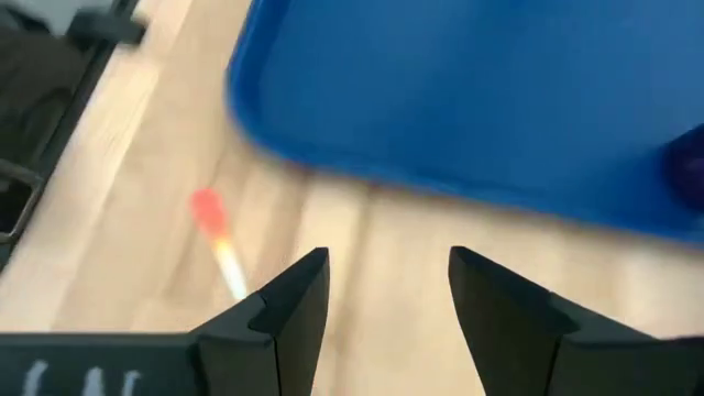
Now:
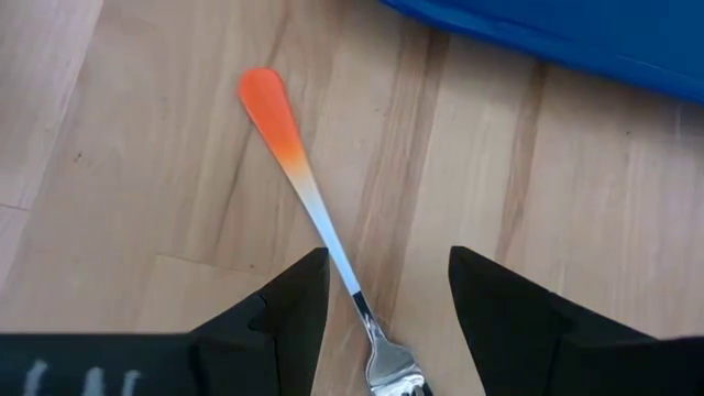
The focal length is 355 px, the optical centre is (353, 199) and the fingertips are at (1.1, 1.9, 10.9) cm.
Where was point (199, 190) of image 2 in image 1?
[165, 259]
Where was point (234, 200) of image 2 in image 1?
[184, 265]
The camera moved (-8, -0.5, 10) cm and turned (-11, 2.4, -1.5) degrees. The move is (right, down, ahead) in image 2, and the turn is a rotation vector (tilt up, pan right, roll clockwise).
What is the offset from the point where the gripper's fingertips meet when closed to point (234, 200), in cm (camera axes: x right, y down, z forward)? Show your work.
In image 1: (184, 265)
Lens distortion: small
Without the rotation = (184, 265) rotated by (11, -2.4, 1.5) degrees = (167, 192)
Parallax in x = 167 − 234 = -67 px
Pixels from centre = 167 − 353 = -186 px
Depth = (focal length × move right − pixels from centre × move ahead) ÷ parallax = (355 × (-8) − (-186) × 10) ÷ (-67) = (-2840 − (-1860)) ÷ (-67) = -980 ÷ (-67) = 14.6 cm
Right of the camera = (x − centre x) × depth ÷ focal length = (234 − 353) × 14.6 ÷ 355 = -4.9 cm
Down from the camera = (y − centre y) × depth ÷ focal length = (200 − 199) × 14.6 ÷ 355 = 0.0 cm
From the fingertips = (right, down, depth) − fingertips = (-4.9, 0.0, 14.6) − (1.1, 1.9, 10.9) = (-6.0, -1.9, 3.7) cm
Would the fingertips close on that exact spot? no
